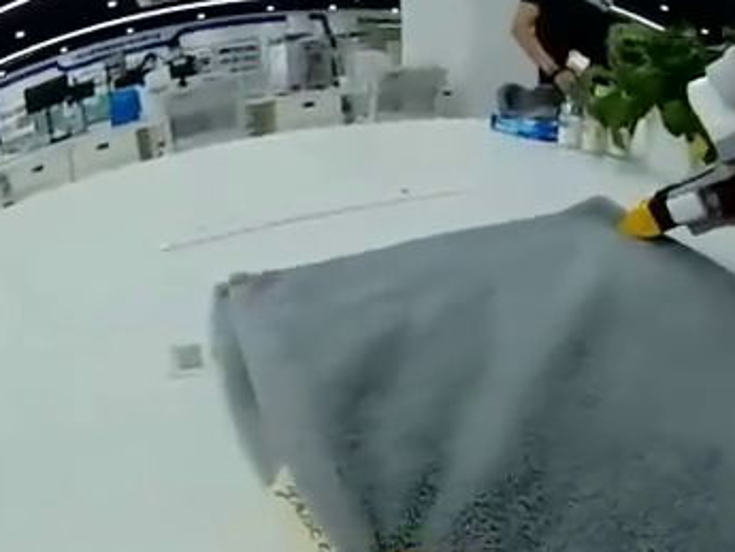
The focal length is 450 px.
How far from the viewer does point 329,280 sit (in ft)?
0.852

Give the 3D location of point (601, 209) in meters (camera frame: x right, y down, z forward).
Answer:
(0.215, -0.069, 0.378)

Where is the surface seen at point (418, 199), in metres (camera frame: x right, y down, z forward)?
(0.048, -0.075, 0.432)

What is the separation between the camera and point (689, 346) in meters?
0.187

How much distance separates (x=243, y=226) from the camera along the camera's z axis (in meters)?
0.382

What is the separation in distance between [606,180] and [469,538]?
22.70 inches

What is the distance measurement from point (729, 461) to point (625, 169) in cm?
64.6

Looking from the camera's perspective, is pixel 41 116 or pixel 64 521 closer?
pixel 64 521

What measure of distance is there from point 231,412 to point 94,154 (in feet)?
8.334

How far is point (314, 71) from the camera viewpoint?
3.191 m

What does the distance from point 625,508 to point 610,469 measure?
16 millimetres

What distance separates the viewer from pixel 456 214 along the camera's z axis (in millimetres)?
391

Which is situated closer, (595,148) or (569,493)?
(569,493)

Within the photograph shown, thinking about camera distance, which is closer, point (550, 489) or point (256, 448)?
point (550, 489)

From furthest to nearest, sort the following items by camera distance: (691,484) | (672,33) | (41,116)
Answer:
(41,116), (672,33), (691,484)

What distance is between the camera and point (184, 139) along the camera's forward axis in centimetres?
238.9

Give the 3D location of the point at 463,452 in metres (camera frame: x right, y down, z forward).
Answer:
(0.032, 0.058, 0.139)

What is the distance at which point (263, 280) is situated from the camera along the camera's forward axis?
26.9cm

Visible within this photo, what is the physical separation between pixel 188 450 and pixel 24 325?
0.689ft

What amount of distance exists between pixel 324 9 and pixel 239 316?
22.358ft

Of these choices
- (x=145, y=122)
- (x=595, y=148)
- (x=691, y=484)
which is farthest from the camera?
(x=145, y=122)

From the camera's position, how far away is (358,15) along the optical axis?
18.858ft

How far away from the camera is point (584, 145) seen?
76.2 centimetres
